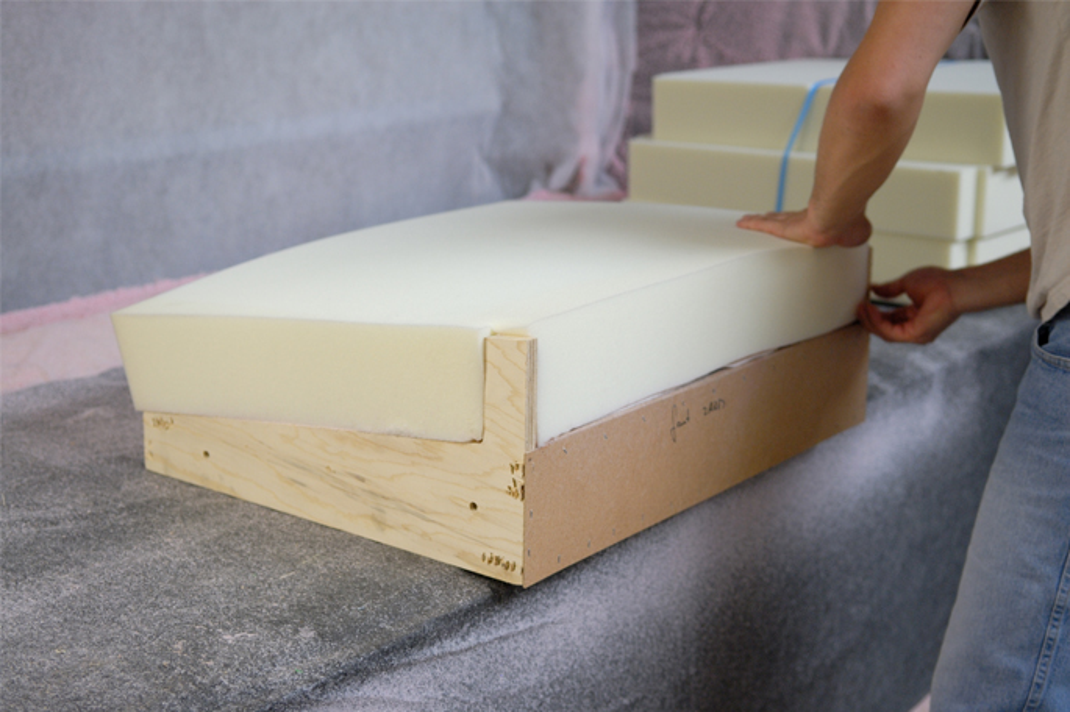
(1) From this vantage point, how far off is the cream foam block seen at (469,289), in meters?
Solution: Approximately 1.73 m.
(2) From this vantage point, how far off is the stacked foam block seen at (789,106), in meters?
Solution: Approximately 2.65 m.
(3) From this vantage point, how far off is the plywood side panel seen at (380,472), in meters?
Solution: Approximately 1.72 m.
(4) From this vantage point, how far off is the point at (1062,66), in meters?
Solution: Approximately 1.66 m.
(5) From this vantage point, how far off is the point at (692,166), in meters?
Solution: Approximately 2.79 m.
